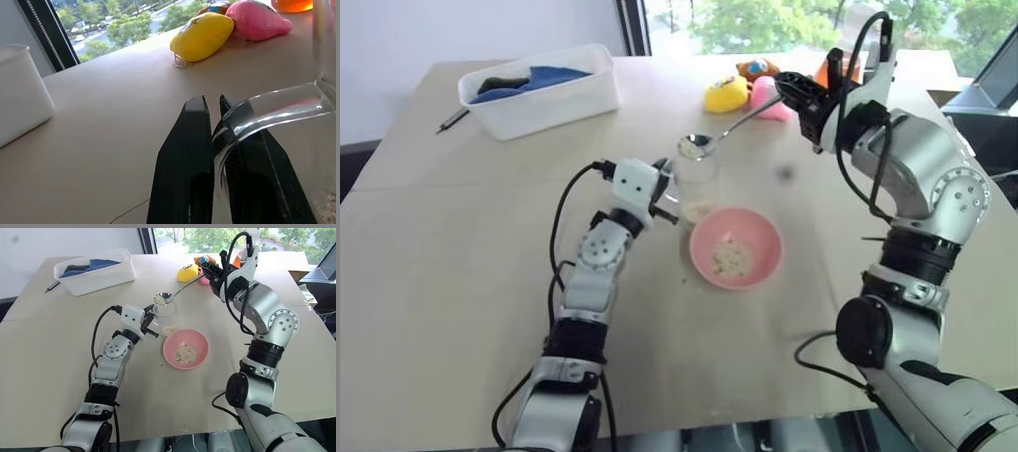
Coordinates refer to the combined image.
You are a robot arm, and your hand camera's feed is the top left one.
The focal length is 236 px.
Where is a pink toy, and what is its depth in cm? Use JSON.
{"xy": [257, 20], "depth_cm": 33.9}
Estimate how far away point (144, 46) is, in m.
0.476
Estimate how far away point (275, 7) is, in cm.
44.9
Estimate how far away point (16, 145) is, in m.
0.257
